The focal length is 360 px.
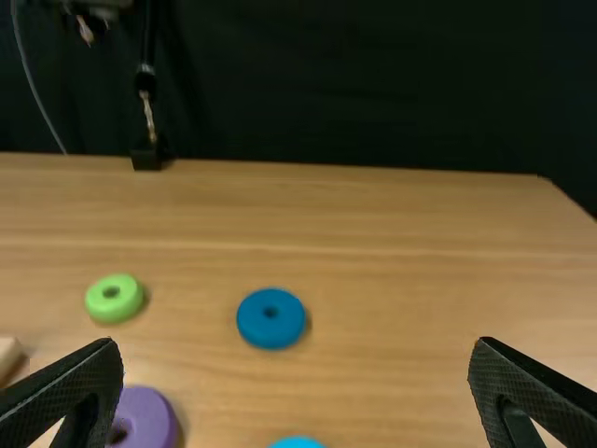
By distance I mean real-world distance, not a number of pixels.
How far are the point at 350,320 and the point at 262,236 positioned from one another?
167 millimetres

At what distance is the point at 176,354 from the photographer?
1.088 feet

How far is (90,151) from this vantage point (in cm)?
76.5

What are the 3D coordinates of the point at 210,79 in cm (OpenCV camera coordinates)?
(-15.3, -27.2, 67.1)

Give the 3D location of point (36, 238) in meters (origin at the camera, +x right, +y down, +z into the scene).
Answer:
(-0.325, 0.016, 0.455)

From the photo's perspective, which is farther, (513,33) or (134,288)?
(513,33)

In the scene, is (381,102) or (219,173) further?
(381,102)

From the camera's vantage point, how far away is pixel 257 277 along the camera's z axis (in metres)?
0.41

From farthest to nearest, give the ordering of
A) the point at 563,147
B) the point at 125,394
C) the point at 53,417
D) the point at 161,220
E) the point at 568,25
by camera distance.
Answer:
1. the point at 563,147
2. the point at 568,25
3. the point at 161,220
4. the point at 125,394
5. the point at 53,417

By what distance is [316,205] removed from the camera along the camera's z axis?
1.773ft

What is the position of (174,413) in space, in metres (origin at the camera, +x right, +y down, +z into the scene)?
(-0.091, 0.145, 0.277)

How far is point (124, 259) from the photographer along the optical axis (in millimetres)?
430

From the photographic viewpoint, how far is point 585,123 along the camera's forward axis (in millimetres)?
670

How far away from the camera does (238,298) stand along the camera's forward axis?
1.276 feet

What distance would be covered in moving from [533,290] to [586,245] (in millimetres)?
151

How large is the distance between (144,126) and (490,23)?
655 millimetres

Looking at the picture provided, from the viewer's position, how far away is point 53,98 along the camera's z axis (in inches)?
27.81

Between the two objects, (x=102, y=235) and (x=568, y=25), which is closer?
(x=102, y=235)

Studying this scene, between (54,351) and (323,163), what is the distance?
56.3 centimetres

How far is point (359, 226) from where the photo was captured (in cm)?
50.5

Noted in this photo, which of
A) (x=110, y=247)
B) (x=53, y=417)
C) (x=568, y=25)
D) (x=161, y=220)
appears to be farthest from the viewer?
(x=568, y=25)

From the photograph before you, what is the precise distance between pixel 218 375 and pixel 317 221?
0.843 feet

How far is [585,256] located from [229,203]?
48.9cm
